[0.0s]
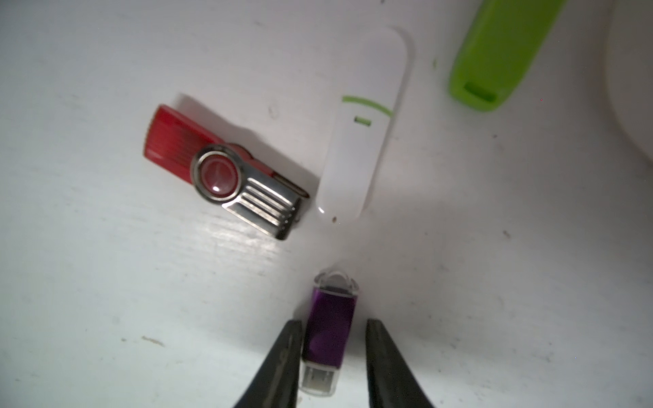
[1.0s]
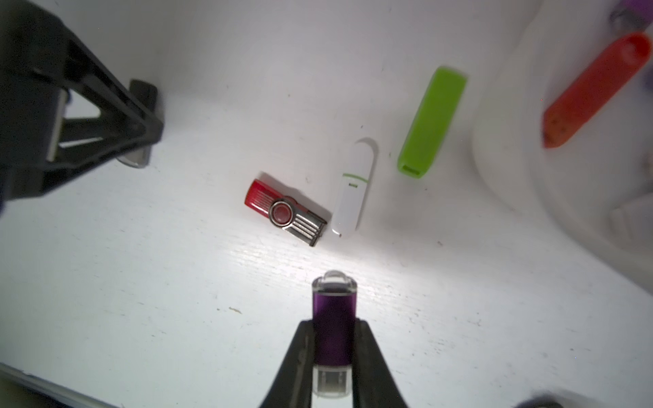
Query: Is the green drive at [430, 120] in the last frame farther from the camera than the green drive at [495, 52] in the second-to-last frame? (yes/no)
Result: Yes.
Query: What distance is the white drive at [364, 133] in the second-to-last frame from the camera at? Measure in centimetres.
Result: 7.4 cm.
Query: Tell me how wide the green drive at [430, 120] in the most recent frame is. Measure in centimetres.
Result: 2.0 cm.
